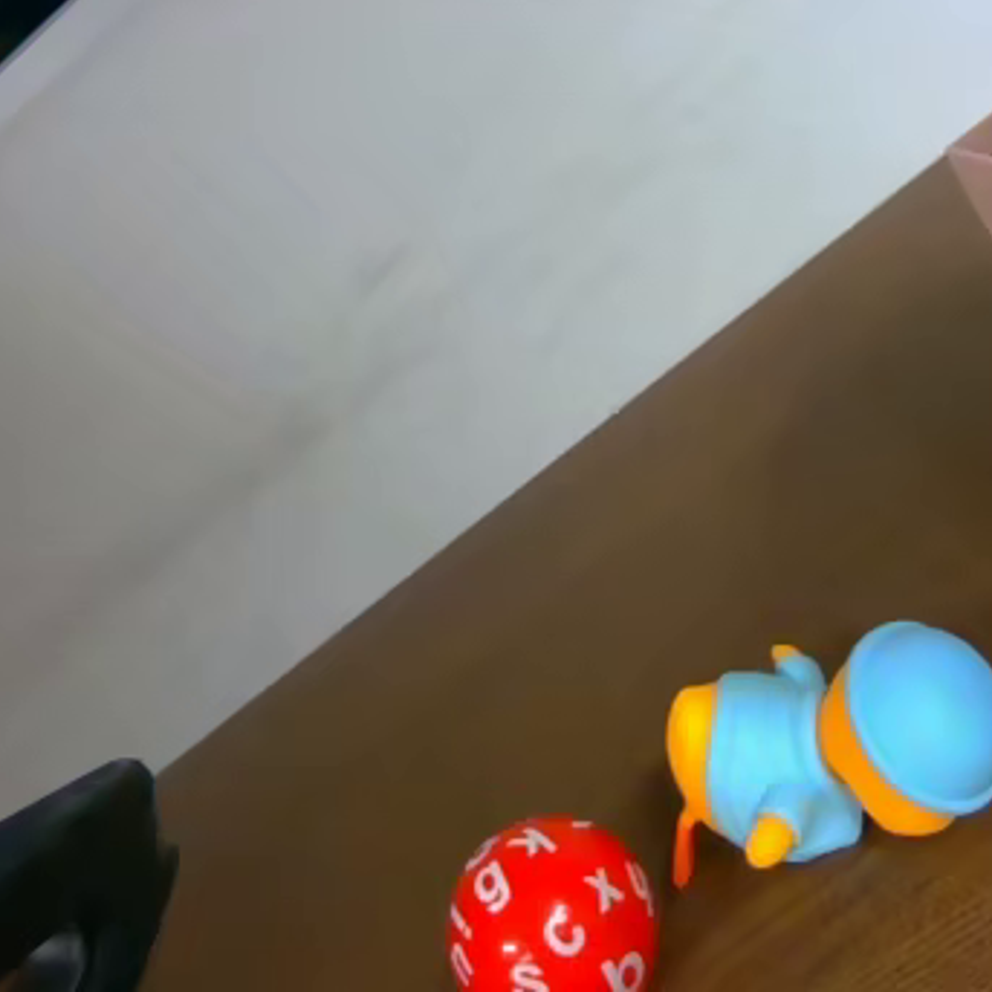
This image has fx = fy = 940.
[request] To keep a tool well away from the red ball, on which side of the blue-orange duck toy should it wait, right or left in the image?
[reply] Right.
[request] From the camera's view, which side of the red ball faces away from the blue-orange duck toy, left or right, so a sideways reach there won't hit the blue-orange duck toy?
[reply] Left.
